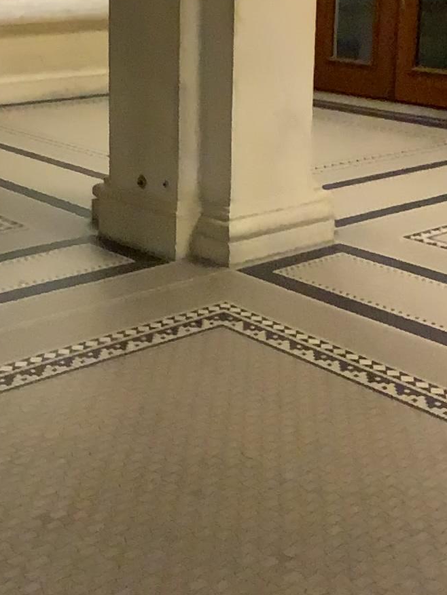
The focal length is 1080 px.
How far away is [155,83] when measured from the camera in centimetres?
488

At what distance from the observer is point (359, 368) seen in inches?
154

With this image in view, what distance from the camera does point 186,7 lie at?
477 cm

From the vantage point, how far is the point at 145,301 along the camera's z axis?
4474 mm

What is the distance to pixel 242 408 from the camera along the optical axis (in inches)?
142

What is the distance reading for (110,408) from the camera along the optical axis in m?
3.56

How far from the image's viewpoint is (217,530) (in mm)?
2889
